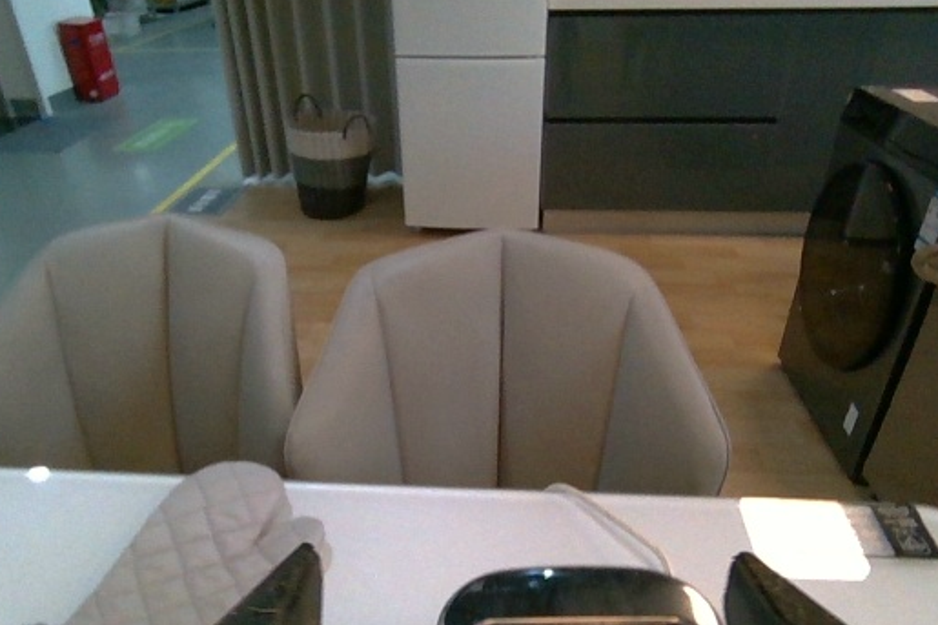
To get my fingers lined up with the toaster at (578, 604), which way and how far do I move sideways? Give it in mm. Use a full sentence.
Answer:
Seen from the wrist camera, the toaster at (578, 604) is offset from the fingertips by 49mm to the right.
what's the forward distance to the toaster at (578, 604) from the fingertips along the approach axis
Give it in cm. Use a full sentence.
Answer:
Along the tool axis, the toaster at (578, 604) sits beyond the tool tip by 20.3cm.
